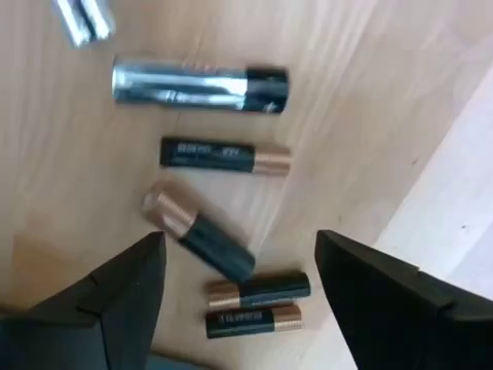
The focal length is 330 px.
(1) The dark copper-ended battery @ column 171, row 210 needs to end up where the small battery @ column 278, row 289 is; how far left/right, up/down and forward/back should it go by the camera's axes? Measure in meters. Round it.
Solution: 0.04 right, 0.03 down and 0.03 forward
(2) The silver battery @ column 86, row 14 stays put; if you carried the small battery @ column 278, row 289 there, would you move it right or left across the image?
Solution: left
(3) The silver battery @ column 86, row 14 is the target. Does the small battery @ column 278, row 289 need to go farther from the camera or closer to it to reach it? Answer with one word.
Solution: closer
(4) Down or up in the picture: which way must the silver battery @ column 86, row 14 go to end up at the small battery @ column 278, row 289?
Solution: down
